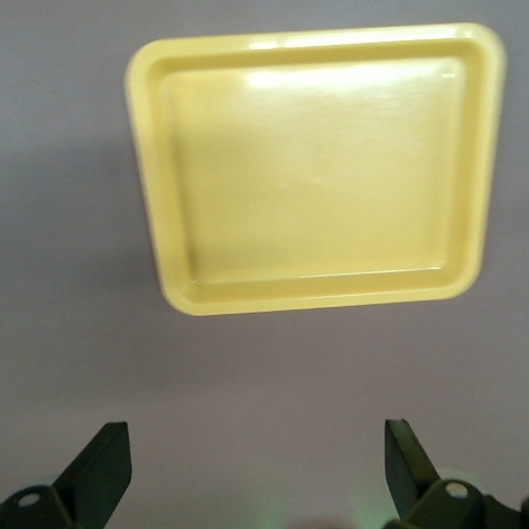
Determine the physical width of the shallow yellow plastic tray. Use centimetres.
33.6 centimetres
